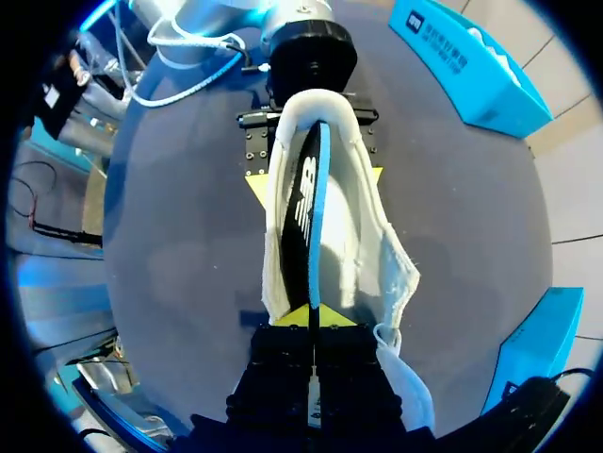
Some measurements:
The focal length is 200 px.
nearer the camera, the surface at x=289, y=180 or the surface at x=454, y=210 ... the surface at x=289, y=180
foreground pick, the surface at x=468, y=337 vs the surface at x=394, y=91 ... the surface at x=468, y=337
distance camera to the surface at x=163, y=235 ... 192 millimetres
